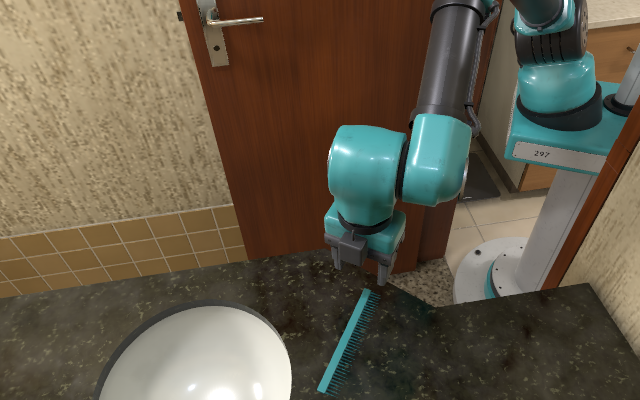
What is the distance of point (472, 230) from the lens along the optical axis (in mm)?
1938

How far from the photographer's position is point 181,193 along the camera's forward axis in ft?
4.802

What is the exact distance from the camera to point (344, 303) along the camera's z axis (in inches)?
28.60

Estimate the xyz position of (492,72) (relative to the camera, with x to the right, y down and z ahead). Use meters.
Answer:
(0.748, -0.553, 2.044)

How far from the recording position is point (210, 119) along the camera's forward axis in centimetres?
117.5

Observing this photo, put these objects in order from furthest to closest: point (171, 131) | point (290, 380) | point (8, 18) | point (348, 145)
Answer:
point (171, 131), point (8, 18), point (290, 380), point (348, 145)

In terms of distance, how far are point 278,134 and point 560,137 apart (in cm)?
67.4

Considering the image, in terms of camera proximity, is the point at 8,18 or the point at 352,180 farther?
the point at 8,18

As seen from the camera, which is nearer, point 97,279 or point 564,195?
point 564,195

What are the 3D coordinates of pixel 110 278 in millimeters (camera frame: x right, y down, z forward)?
(-753, 282, 1694)

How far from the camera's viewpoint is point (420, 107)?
0.518 m

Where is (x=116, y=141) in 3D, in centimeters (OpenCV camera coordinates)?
(-55.8, -16.0, 129.3)

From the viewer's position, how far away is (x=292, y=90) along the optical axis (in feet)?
3.785

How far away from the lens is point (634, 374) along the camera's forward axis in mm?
628

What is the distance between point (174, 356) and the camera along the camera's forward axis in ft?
2.562

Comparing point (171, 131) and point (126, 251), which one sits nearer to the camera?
point (171, 131)

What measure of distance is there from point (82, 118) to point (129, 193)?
0.284 m

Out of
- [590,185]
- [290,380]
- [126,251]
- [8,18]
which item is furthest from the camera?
[126,251]

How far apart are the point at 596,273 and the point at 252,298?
0.527m

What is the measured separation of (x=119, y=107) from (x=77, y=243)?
569 mm

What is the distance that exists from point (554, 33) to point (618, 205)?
0.471 meters

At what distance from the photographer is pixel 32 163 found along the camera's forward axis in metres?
1.302

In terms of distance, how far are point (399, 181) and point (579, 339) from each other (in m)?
0.392
